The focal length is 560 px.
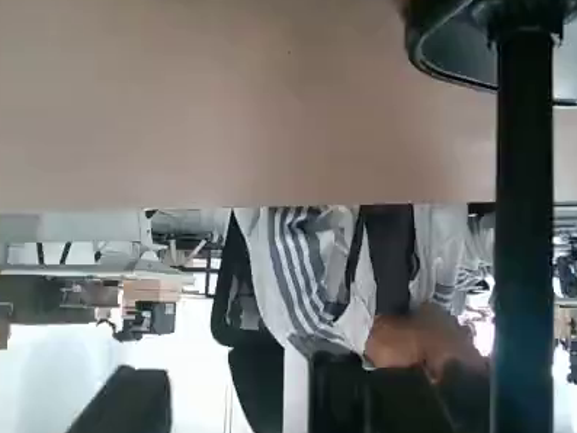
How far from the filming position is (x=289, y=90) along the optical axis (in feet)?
1.038

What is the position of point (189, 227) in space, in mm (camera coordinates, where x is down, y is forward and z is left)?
(89, 4684, 812)

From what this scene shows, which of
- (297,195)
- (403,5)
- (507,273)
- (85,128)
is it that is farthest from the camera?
(297,195)

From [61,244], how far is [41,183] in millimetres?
3008

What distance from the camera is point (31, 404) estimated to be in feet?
13.084

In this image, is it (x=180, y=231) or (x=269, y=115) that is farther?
(x=180, y=231)

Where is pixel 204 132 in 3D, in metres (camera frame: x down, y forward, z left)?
(-0.059, 0.398, 0.059)

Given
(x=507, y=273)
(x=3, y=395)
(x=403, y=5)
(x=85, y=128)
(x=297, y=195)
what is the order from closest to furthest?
(x=507, y=273), (x=403, y=5), (x=85, y=128), (x=297, y=195), (x=3, y=395)

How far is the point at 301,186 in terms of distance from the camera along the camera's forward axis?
0.550 metres

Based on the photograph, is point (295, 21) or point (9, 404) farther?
point (9, 404)

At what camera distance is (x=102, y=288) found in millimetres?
3105

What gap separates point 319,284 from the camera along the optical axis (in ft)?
3.146

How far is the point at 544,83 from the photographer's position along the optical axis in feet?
0.618

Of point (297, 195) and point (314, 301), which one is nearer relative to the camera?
point (297, 195)

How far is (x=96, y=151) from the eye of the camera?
45.5 cm

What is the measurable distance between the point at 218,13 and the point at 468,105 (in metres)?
0.161

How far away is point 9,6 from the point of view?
239mm

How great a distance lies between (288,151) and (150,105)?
4.85 inches

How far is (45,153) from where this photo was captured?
46.6 centimetres

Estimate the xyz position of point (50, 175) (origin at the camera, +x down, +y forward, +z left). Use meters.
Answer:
(-0.040, 0.541, 0.226)

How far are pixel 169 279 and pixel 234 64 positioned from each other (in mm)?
2797

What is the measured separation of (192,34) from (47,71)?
0.324 feet

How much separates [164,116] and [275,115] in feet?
0.237
